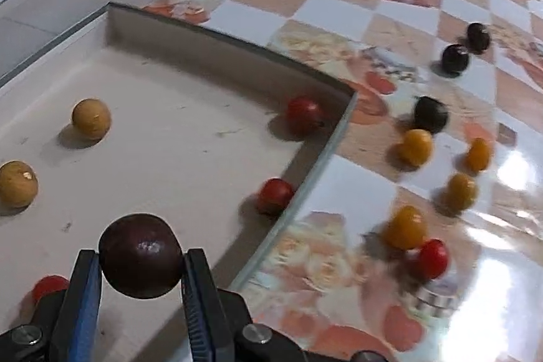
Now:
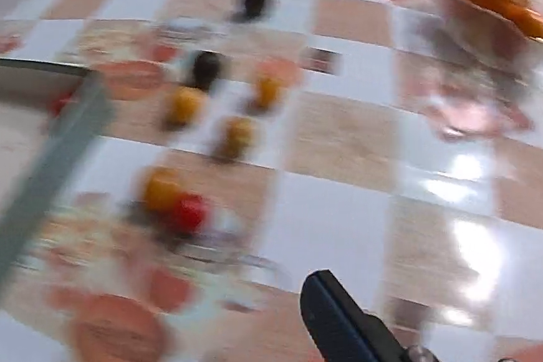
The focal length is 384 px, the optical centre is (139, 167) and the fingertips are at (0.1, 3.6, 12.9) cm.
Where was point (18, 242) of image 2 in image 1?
[261, 253]
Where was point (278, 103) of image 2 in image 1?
[483, 168]
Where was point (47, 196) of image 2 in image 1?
[296, 209]
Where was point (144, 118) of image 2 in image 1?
[371, 146]
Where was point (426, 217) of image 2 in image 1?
out of view
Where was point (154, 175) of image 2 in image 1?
[405, 212]
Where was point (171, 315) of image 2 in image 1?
[401, 353]
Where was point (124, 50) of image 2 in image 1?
[337, 65]
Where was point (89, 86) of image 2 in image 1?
[352, 103]
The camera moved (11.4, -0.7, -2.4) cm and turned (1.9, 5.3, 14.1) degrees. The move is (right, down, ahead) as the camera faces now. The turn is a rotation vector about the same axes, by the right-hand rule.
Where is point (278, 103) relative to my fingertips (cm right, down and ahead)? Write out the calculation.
Same point in image 1: (483, 168)
Lens distortion: too large to triangulate
Depth ≈ 21.5 cm
Right of the camera ≈ 8.3 cm
Down from the camera ≈ -3.8 cm
Offset = (right, down, depth) - fingertips = (8.3, -3.8, 21.5) - (0.1, 3.6, 12.9) = (8.2, -7.4, 8.6) cm
Would closing now pinch that exact spot? no
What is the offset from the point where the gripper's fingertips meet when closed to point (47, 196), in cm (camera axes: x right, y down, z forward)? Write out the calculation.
Same point in image 1: (296, 209)
Lens distortion: small
Without the rotation = (296, 209) rotated by (-1.9, -5.3, -14.1) degrees = (263, 186)
Disparity in x = 263 - 47 = 216 px
Pixels from centre = 263 - 139 = 124 px
Depth = (focal length · move right - pixels from centre · move ahead) / disparity = (384 · 11.4 - 124 · (-2.4)) / 216 = (4377.6 - (-297.6)) / 216 = 4675.2 / 216 = 21.6 cm
Right of the camera = (x - centre x) · depth / focal length = (47 - 139) · 21.6 / 384 = -5.2 cm
Down from the camera = (y - centre y) · depth / focal length = (196 - 167) · 21.6 / 384 = 1.6 cm
Offset = (right, down, depth) - fingertips = (-5.2, 1.6, 21.6) - (0.1, 3.6, 12.9) = (-5.3, -2.0, 8.7) cm
Would closing now pinch that exact spot? no
